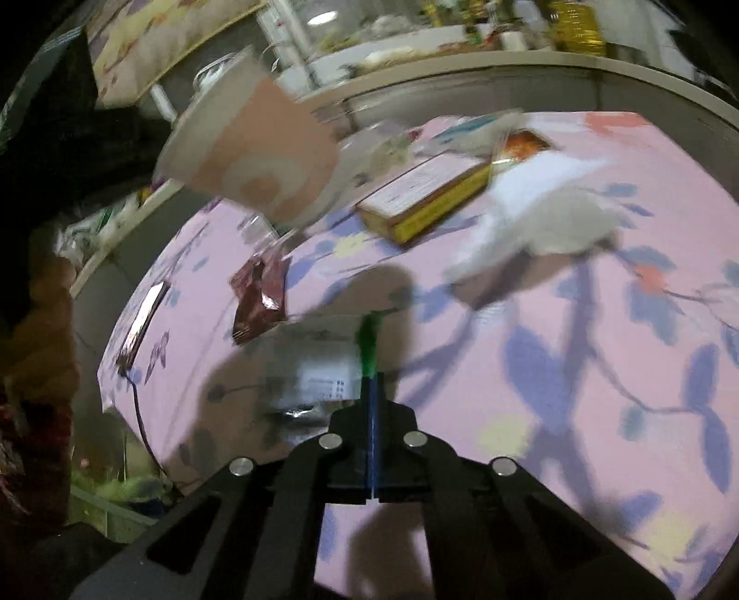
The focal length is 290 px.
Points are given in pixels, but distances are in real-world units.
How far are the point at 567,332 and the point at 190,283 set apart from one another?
432mm

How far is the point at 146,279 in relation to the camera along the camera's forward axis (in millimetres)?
493

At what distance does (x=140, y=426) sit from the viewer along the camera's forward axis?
20.8 centimetres

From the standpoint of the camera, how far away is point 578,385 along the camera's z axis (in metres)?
0.109

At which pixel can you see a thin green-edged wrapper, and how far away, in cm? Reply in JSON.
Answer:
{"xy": [324, 383], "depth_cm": 14.8}

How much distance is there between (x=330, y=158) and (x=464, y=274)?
105 mm

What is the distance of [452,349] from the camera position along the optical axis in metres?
0.149

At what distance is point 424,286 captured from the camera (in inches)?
7.16

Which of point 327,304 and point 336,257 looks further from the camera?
point 336,257

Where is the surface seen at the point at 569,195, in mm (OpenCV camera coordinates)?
(116, -71, 126)

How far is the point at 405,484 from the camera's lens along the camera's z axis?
67 mm

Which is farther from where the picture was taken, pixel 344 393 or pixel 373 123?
pixel 373 123

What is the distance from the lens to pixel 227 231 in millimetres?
411

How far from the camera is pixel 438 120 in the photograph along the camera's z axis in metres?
0.295

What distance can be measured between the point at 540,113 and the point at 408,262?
0.414 meters

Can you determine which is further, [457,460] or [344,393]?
[344,393]

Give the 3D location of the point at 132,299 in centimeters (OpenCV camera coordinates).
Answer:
(-52.6, -3.6, 46.1)

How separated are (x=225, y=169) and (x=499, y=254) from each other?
0.147 m
